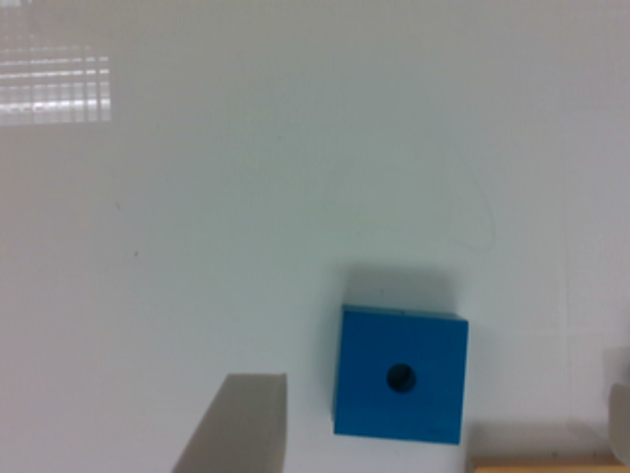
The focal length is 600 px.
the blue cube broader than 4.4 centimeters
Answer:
Yes
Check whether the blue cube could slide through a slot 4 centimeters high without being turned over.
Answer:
Yes
